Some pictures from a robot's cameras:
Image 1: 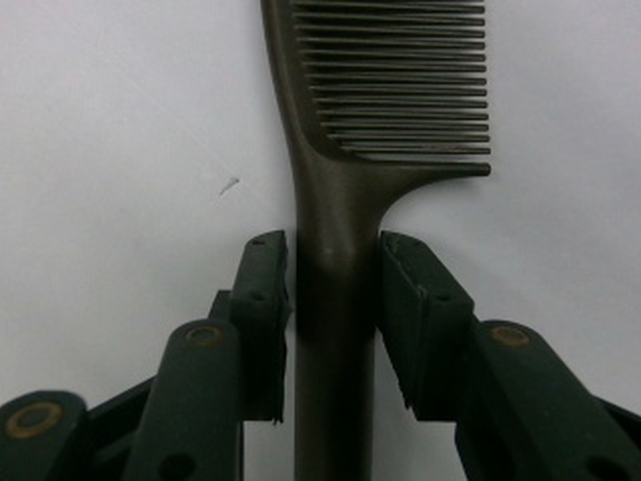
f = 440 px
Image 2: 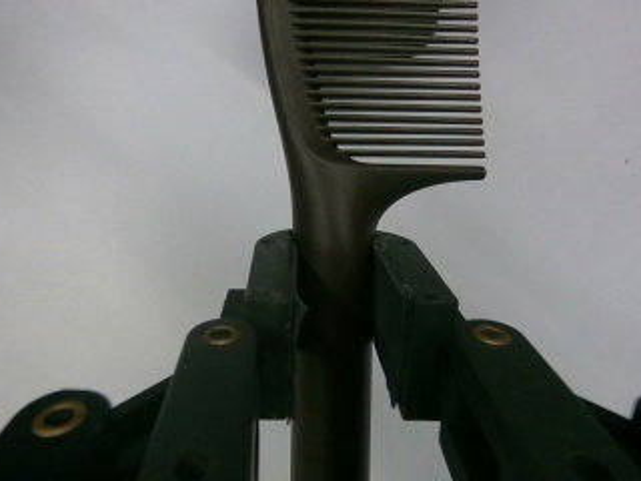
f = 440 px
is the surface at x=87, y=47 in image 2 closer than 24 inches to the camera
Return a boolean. true
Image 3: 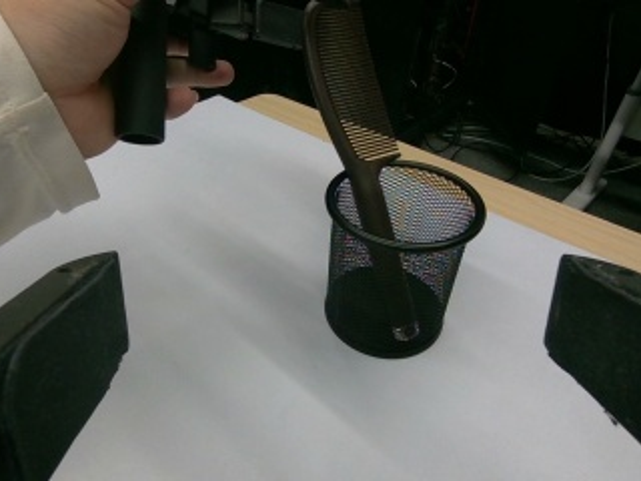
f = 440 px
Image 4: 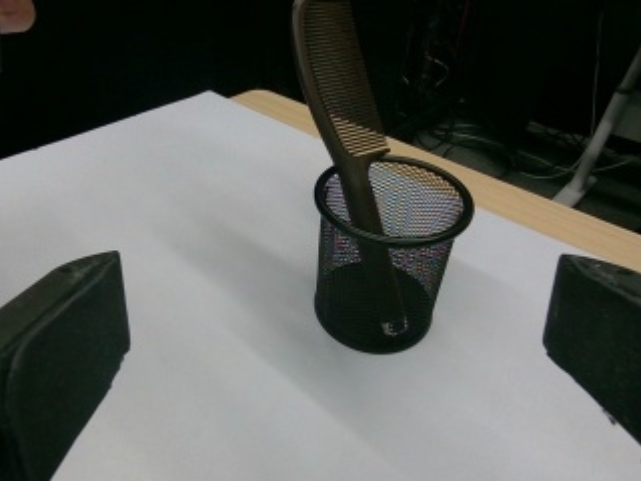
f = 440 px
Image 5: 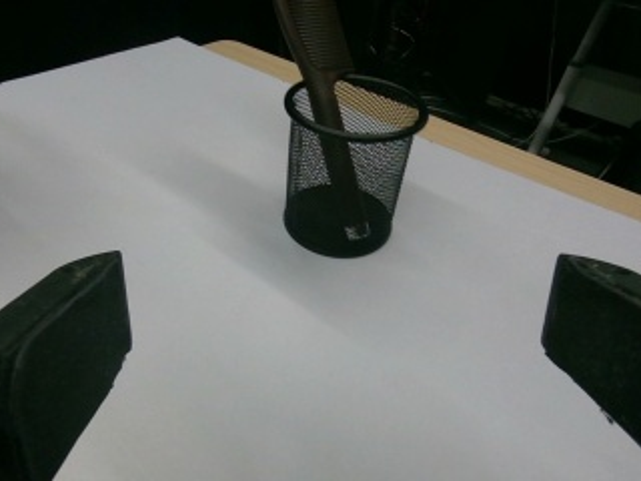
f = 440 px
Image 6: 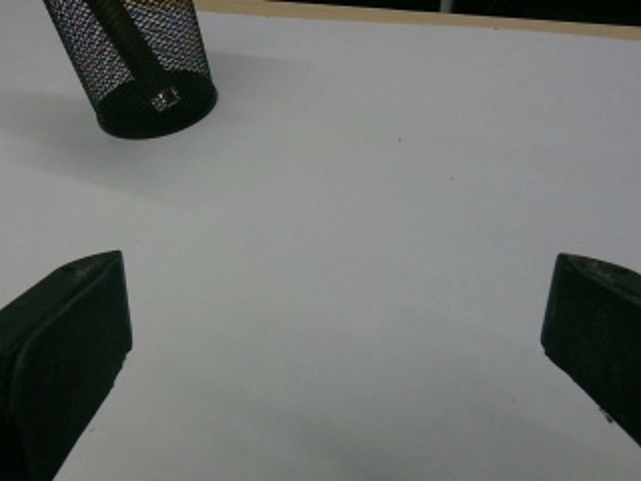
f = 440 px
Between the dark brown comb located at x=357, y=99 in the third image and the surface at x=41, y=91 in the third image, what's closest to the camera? the surface at x=41, y=91 in the third image
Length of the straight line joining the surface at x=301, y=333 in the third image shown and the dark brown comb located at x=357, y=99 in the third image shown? 6.2 inches
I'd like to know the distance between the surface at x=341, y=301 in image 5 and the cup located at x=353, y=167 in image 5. 3.4 inches
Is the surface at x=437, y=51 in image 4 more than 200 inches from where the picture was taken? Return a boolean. false
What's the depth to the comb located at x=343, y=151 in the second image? 3.3 inches
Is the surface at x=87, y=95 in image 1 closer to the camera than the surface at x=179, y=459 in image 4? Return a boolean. true
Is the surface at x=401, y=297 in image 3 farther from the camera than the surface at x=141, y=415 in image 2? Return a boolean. true
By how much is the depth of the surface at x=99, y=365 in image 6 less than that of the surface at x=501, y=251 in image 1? 1.7 inches
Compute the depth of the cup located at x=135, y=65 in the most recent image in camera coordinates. 9.4 inches
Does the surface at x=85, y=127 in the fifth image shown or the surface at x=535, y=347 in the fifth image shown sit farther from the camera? the surface at x=85, y=127 in the fifth image shown
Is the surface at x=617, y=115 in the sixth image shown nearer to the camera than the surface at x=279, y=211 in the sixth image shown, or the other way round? the surface at x=279, y=211 in the sixth image shown
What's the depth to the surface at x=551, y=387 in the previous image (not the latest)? 9.9 inches
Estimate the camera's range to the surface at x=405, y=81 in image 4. 70.1 inches
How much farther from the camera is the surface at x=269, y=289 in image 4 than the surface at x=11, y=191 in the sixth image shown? 3.4 inches
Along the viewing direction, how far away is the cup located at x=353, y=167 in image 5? 10.3 inches
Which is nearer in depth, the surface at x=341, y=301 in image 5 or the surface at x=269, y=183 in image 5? the surface at x=341, y=301 in image 5
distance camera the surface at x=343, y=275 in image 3 10.3 inches
